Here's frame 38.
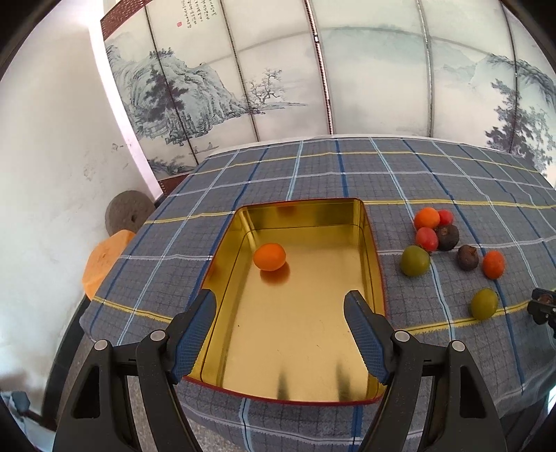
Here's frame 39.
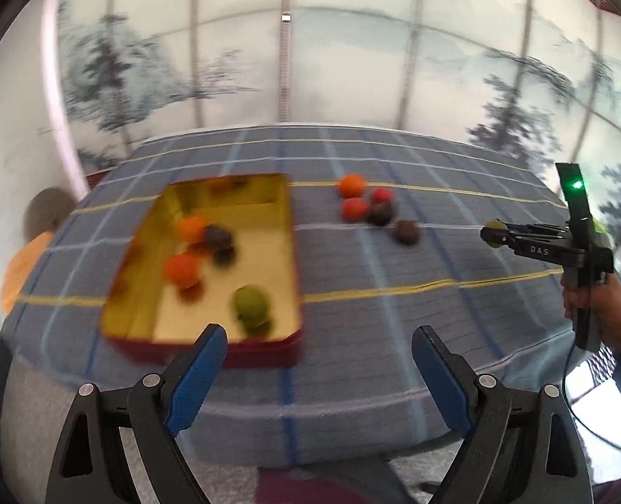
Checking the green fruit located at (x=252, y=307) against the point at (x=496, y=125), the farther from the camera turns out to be the point at (x=496, y=125).
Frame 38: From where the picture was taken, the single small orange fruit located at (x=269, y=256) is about 0.252 m away.
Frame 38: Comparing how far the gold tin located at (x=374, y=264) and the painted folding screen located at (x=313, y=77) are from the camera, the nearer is the gold tin.
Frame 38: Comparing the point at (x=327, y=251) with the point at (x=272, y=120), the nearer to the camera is the point at (x=327, y=251).
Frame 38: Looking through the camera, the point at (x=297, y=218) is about 0.306 m away.
